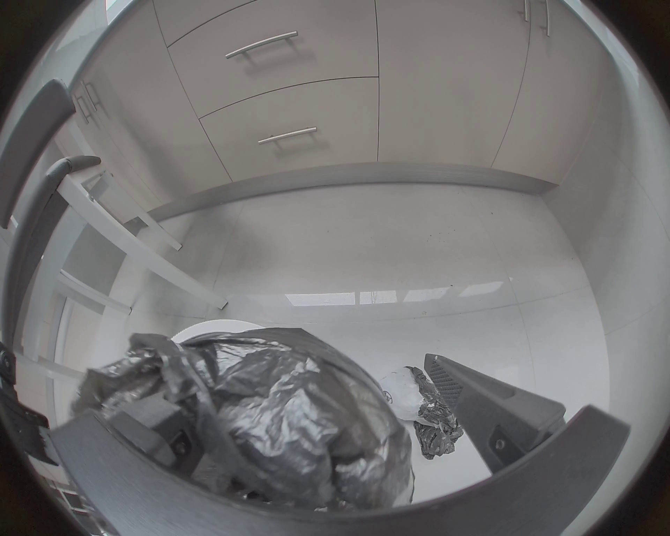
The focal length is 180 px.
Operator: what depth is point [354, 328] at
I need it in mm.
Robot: About 358 millimetres
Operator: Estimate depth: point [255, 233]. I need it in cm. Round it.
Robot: About 53 centimetres
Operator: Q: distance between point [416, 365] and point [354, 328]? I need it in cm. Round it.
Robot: About 14 centimetres
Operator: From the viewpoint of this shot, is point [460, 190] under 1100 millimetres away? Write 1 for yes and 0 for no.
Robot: 1
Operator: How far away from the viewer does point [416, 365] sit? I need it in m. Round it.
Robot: About 0.31 metres
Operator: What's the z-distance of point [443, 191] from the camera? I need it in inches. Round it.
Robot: About 21 inches
